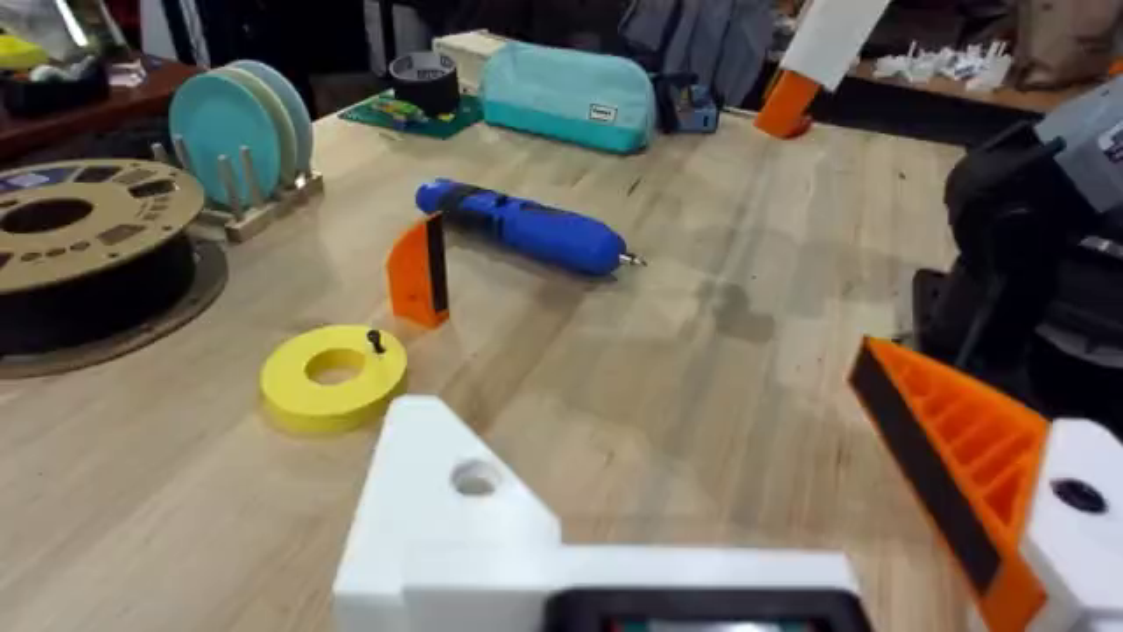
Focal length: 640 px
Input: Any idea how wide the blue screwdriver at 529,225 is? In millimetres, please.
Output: Approximately 46 mm.
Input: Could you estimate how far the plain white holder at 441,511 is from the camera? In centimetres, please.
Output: About 12.0 cm from the camera.
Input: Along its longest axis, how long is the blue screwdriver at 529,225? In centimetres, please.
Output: Estimated 21.5 cm.
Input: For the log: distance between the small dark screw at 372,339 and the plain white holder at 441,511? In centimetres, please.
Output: Somewhere around 31.0 cm.
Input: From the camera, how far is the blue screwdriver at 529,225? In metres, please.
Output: I'd say 0.529 m.
